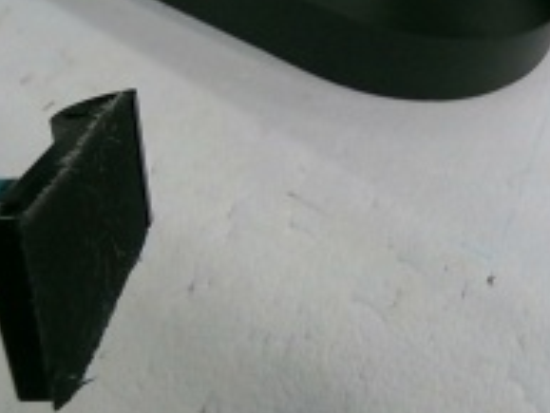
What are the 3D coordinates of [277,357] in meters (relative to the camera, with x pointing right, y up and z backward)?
(0.001, -0.039, -0.164)

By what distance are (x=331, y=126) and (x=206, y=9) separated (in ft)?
0.217

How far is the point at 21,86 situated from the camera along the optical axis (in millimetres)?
207

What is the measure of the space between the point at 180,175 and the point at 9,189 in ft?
0.378

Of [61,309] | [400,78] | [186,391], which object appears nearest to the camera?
[61,309]

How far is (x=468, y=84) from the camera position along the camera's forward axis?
21.7 centimetres

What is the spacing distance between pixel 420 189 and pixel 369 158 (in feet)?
0.065

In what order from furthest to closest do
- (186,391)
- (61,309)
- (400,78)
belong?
(400,78) → (186,391) → (61,309)

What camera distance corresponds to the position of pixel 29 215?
0.073 meters

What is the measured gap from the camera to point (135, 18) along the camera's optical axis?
23.2 centimetres

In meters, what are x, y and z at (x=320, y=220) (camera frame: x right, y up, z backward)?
(0.014, -0.004, -0.188)

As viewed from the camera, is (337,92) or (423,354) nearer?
(423,354)

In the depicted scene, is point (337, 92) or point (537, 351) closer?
point (537, 351)

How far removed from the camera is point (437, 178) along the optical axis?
0.202 metres

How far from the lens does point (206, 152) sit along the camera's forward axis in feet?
0.654

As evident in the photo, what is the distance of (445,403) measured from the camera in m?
0.161

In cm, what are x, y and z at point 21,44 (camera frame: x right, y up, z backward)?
(-8.8, 5.7, -21.8)

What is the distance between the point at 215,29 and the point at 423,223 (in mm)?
108

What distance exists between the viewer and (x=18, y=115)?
20.1 centimetres

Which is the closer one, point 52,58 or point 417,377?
point 417,377

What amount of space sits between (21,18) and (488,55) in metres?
0.168

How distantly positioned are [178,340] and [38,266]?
0.094 m

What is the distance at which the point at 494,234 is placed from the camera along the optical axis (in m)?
0.192
